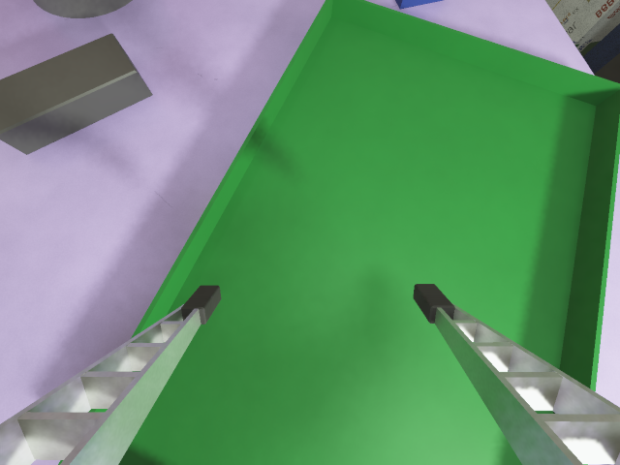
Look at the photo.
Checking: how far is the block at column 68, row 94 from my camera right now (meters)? 0.165 meters
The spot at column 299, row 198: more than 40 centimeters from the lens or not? No
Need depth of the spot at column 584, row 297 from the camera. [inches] 5.8 inches
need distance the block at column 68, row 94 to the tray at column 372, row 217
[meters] 0.199 meters
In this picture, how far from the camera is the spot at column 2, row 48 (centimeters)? 20.0 centimeters
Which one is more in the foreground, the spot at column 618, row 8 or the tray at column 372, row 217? The tray at column 372, row 217
